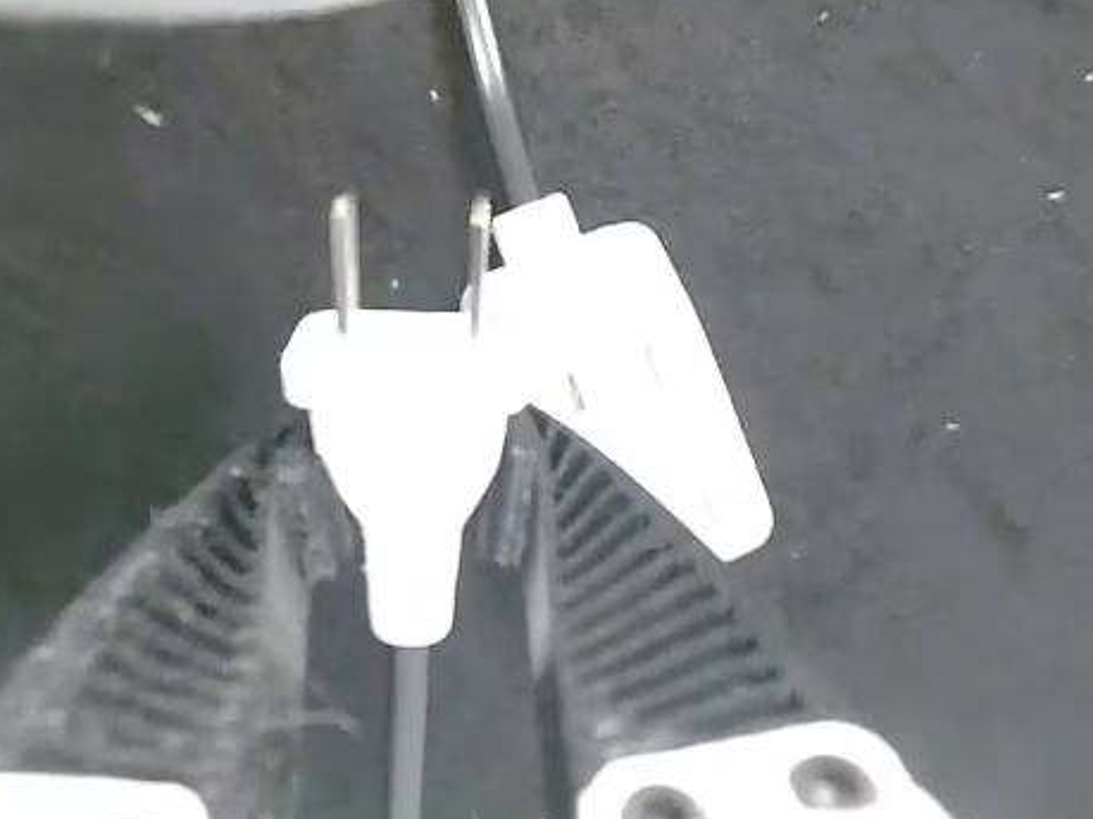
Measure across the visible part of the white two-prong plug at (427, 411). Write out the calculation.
Physical size ≈ 2.5 cm
Edges: (313, 437), (527, 389)
Size in pixels = sqrt((527 - 313)^2 + (437 - 389)^2) = 219 px
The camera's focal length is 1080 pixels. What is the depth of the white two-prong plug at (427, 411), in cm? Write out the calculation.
Depth = focal length * physical size / size in pixels = 1080 * 2.5 / 219 = 12.3 cm
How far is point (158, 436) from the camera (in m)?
0.15
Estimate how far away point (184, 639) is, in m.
0.09
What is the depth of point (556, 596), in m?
0.10
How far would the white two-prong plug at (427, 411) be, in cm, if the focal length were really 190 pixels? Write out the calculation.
Depth = focal length * physical size / size in pixels = 190 * 2.5 / 219 = 2.2 cm
